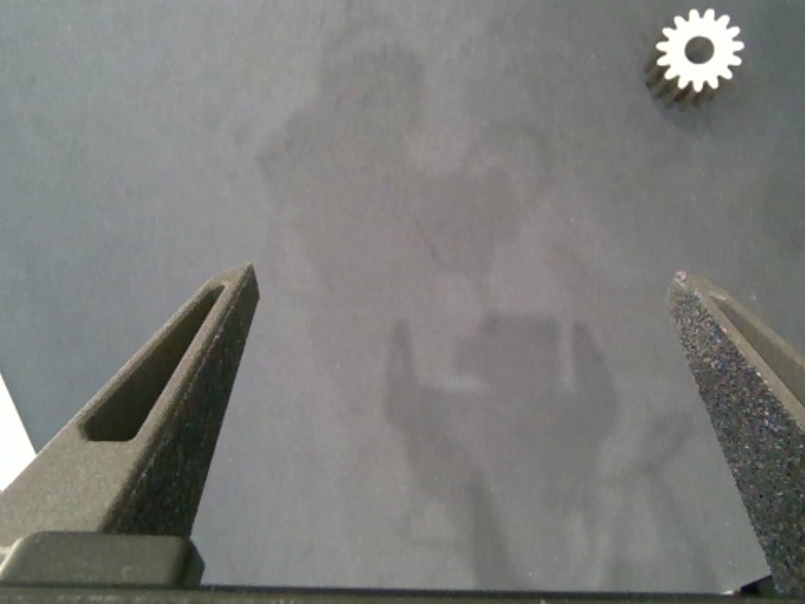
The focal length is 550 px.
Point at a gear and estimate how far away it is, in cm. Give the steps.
Location: (695, 56)
Edges: (661, 42), (731, 73)
Span in pixels = sqrt((731 - 661)**2 + (73 - 42)**2) = 77 px
Physical span ~ 3.9 cm
Depth = focal length * physical span / span in pixels = 550 * 3.9 / 77 = 27.9 cm
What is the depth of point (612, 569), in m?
0.310
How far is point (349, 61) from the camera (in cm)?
32.8
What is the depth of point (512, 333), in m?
0.318
